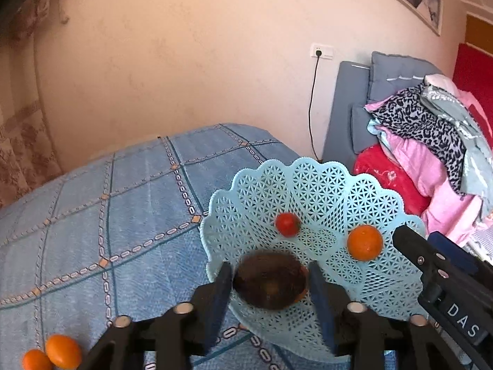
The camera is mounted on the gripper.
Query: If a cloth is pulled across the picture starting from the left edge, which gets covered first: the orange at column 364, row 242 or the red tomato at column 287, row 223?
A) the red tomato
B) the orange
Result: A)
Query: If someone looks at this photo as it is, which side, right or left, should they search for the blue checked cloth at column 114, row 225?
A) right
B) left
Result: B)
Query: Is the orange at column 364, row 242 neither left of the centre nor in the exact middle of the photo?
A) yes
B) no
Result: A)
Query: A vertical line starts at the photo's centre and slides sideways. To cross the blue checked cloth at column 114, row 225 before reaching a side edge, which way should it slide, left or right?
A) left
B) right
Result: A)
